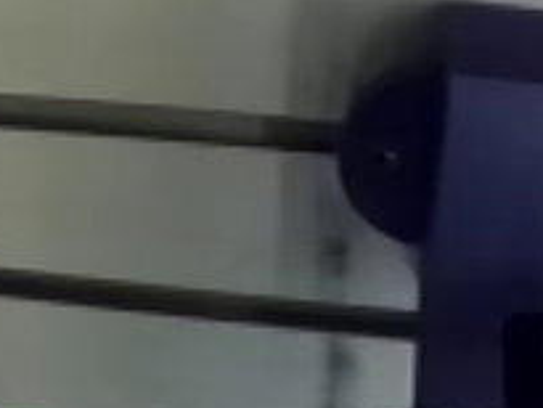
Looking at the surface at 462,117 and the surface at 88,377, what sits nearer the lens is the surface at 462,117.
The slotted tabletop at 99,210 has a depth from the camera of 10.6 inches.
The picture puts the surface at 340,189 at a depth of 10.1 inches.
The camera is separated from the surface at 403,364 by 10.7 inches.
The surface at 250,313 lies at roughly 10.9 inches from the camera.
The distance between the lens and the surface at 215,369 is 11.1 inches.
